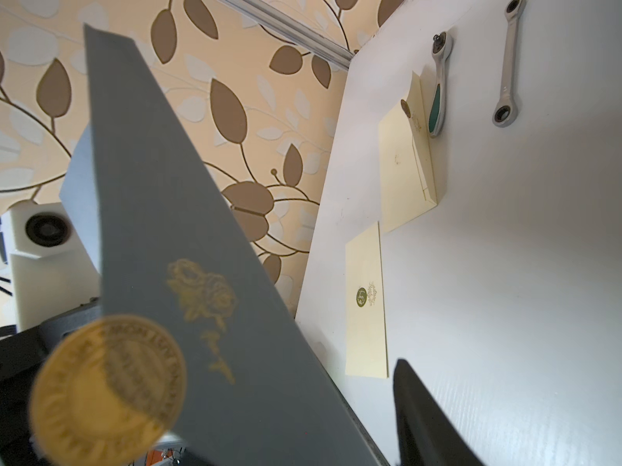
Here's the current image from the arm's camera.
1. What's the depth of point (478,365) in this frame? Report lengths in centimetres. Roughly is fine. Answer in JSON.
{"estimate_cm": 24}
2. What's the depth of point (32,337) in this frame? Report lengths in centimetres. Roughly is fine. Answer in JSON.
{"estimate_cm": 17}
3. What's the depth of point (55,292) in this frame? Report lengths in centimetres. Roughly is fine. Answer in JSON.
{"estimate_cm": 20}
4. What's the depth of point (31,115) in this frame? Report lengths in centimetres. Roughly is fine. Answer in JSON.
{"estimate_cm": 55}
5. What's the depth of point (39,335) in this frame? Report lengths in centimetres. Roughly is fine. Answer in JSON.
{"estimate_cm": 17}
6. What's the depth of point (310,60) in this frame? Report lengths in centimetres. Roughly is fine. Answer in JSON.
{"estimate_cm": 74}
